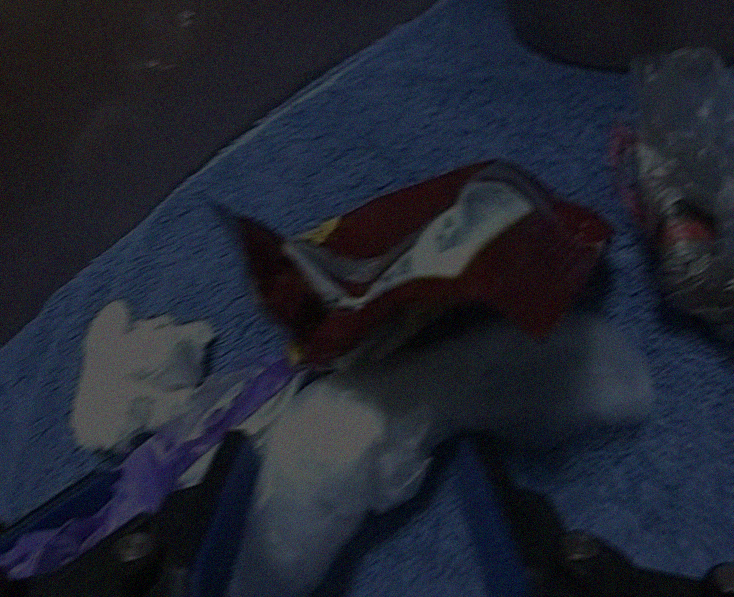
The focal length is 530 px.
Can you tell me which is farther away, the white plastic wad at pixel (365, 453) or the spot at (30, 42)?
The spot at (30, 42) is further.

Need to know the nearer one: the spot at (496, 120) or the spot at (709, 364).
It's the spot at (709, 364).

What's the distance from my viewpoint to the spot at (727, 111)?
Close to 12cm.

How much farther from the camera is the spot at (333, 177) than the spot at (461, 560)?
By about 11cm.

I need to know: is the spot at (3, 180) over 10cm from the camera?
Yes

